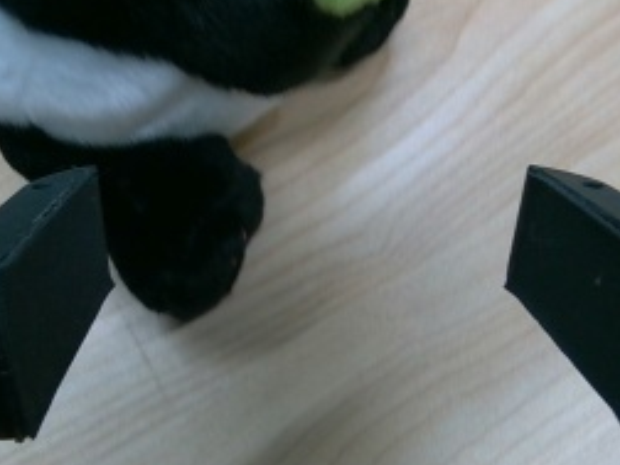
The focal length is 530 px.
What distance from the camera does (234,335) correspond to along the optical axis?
0.518ft

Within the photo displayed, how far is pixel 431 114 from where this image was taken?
0.199 m

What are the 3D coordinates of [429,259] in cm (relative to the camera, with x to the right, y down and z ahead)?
(3.7, 0.8, 17.2)

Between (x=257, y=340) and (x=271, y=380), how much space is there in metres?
0.012

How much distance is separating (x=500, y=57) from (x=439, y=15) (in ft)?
0.105

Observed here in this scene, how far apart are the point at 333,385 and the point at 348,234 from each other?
0.048 metres

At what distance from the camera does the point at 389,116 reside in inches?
7.79

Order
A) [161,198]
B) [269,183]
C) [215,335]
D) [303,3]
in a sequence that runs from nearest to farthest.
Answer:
[303,3], [161,198], [215,335], [269,183]

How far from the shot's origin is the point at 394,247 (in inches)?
6.83

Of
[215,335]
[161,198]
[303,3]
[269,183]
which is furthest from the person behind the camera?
[269,183]

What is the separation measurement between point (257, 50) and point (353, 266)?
0.275ft

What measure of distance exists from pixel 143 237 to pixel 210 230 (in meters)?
0.017

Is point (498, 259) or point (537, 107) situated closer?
point (498, 259)

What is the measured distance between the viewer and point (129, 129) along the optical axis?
0.119m

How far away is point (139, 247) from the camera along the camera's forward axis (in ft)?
0.439

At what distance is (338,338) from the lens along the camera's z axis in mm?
159

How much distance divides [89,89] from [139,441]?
9.4cm

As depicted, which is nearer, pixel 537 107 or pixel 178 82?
pixel 178 82

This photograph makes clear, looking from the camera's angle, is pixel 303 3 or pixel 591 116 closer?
pixel 303 3

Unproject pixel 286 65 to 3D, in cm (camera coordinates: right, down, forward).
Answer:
(-0.5, -3.5, 10.9)

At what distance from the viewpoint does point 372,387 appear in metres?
0.153

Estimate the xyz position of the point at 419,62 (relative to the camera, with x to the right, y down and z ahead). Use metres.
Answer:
(0.043, -0.067, 0.211)

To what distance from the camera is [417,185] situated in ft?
0.604
